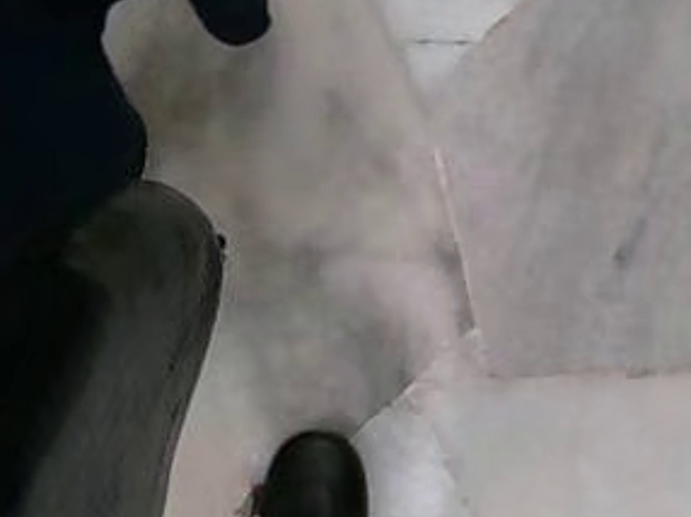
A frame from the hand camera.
<question>Measure the straight-line distance from the surface at 520,199 to the surface at 566,170.
A. 0.127 metres B. 0.036 metres C. 0.019 metres D. 0.068 metres</question>
<answer>B</answer>
<question>Where along the depth axis is the surface at 494,182, counting from the camera?
A. 0.445 metres B. 0.945 metres C. 0.648 metres D. 0.305 metres</question>
<answer>C</answer>
<question>distance from the surface at 561,477 to the surface at 494,182?
A. 0.502 metres B. 0.126 metres C. 0.316 metres D. 0.200 metres</question>
<answer>D</answer>
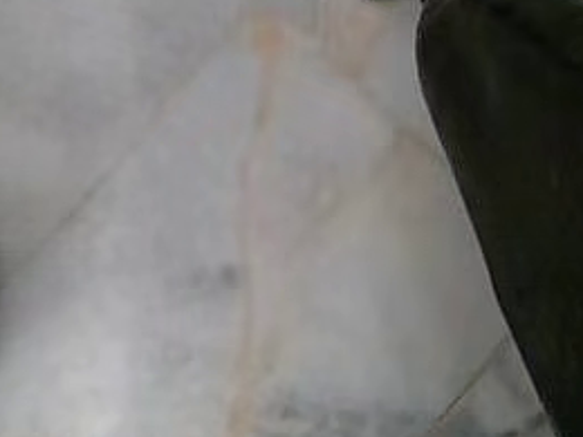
<question>Measure the straight-line distance from the surface at 99,375 to the surface at 229,299.
A. 0.189 metres B. 0.107 metres</question>
<answer>B</answer>
<question>Where along the depth axis is the surface at 272,303, counting from the camera?
A. 1.057 metres B. 0.674 metres C. 1.659 metres</question>
<answer>B</answer>
<question>distance from the surface at 510,68 to the surface at 449,370?
A. 0.638 metres B. 0.371 metres C. 1.891 metres D. 1.099 metres</question>
<answer>A</answer>
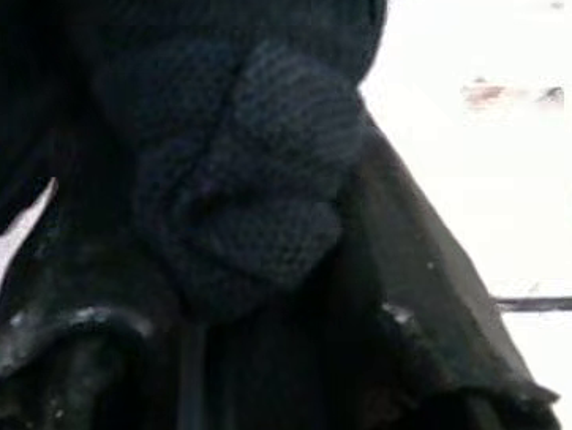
<question>Measure the straight-line distance from the surface at 534,174 to the surface at 563,43.
A. 0.226 metres B. 0.105 metres</question>
<answer>A</answer>
<question>Where along the depth axis is the surface at 422,125, counting from the camera?
A. 2.982 metres B. 1.669 metres C. 0.935 metres</question>
<answer>C</answer>
<question>distance from the surface at 422,125 to the surface at 422,15?
A. 0.172 metres B. 0.307 metres</question>
<answer>A</answer>
